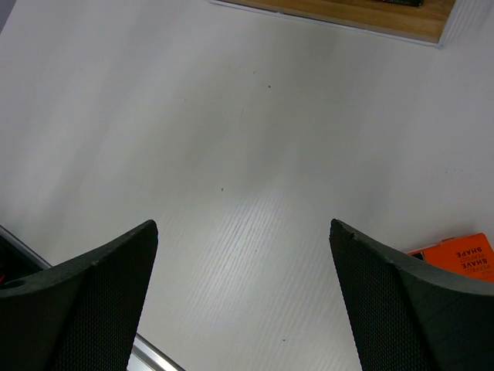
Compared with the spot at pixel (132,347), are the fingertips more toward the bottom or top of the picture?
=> top
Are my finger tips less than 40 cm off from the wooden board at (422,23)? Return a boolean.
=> true
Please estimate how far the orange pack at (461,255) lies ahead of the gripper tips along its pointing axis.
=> 4.0 cm
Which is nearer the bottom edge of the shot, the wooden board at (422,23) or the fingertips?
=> the fingertips
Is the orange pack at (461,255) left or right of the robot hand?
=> right
